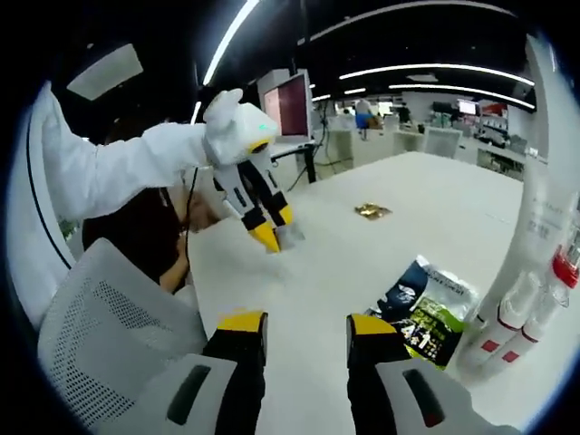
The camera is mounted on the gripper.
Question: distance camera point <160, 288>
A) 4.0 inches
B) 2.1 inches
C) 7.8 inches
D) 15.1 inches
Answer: C) 7.8 inches

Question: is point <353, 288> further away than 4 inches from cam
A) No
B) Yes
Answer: B) Yes

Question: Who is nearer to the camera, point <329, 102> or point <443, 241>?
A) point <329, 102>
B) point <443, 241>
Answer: B) point <443, 241>

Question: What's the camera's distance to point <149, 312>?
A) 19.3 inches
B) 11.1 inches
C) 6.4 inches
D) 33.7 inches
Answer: C) 6.4 inches

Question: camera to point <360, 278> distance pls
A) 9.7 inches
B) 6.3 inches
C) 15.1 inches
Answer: A) 9.7 inches

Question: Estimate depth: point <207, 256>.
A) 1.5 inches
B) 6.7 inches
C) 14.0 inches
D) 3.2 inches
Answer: C) 14.0 inches

